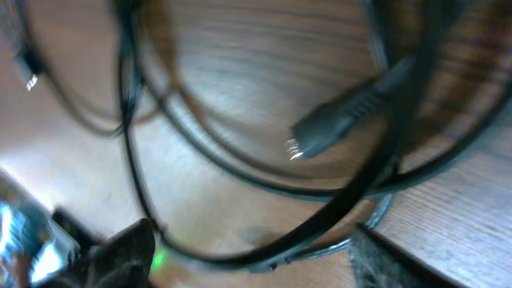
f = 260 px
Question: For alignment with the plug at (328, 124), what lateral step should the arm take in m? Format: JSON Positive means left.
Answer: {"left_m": -0.031}

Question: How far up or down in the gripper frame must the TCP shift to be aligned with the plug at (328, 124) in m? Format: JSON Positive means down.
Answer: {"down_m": -0.033}

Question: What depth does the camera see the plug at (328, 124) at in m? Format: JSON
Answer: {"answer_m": 0.109}

